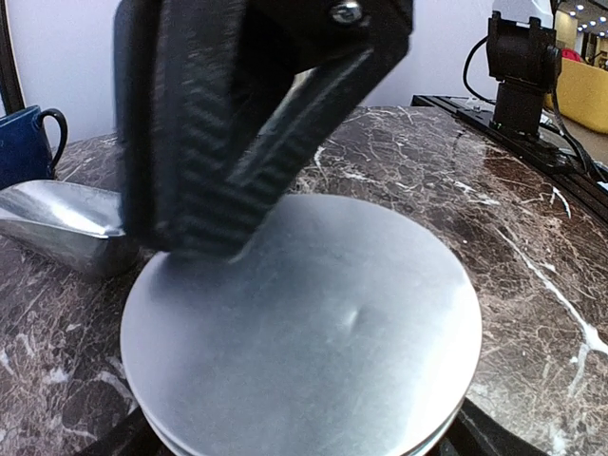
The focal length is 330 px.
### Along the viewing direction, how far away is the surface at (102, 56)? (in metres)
~0.417 m

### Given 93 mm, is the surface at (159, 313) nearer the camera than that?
yes

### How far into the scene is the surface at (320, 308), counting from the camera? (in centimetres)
~7.1 cm

